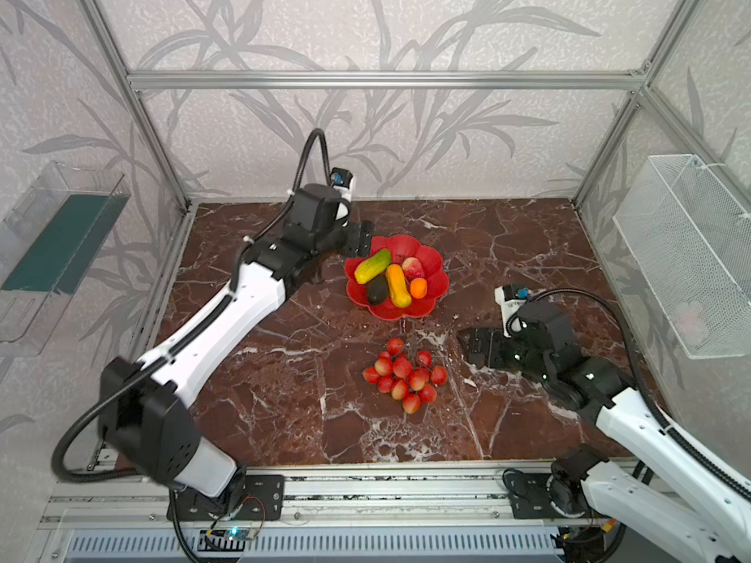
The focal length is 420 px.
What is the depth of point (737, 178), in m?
0.76
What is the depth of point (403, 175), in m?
1.22
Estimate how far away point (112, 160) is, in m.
0.95
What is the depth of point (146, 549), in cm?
70.9
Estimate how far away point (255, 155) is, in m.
1.16
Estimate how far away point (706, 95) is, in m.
0.83
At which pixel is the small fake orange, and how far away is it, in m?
(418, 288), 0.998 m
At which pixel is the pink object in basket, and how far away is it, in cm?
(690, 325), 74.6 cm
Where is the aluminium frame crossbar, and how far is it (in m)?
(568, 79), 0.987 m
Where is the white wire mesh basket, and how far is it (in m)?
(716, 302), 0.782 m
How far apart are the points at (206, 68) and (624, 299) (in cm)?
118.3
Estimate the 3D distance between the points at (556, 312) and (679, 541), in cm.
29.8
